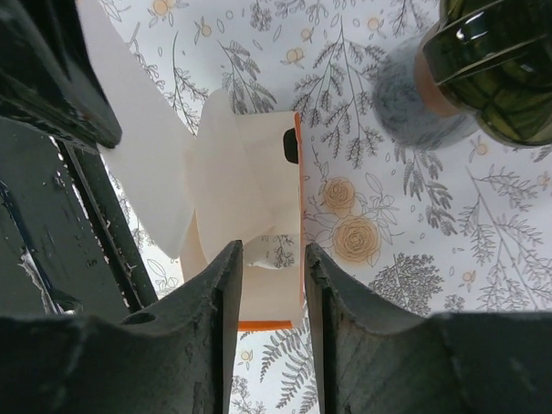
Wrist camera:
point (270, 98) depth (from camera):
29.5cm
point (418, 258) depth (from camera):
30.2cm
point (223, 308) depth (from camera):
9.9cm
point (113, 73) depth (from camera):
15.7cm
point (57, 25) depth (from camera):
10.6cm
